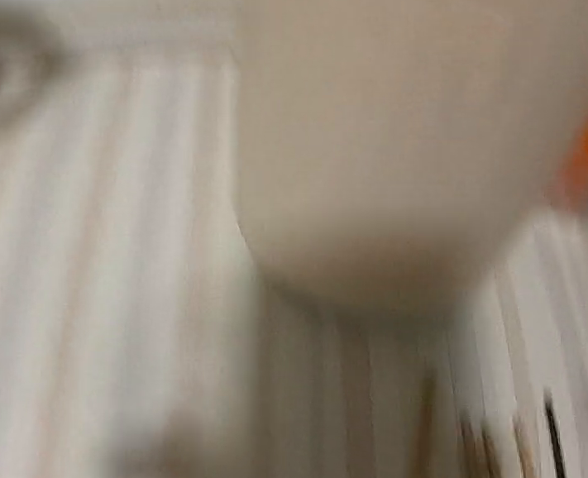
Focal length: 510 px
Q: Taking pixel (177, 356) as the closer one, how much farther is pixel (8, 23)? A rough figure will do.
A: roughly 11cm
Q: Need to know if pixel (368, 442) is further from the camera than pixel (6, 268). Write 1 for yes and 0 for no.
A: 0
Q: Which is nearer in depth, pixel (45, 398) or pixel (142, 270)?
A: pixel (45, 398)
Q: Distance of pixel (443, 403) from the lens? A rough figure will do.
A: roughly 23cm
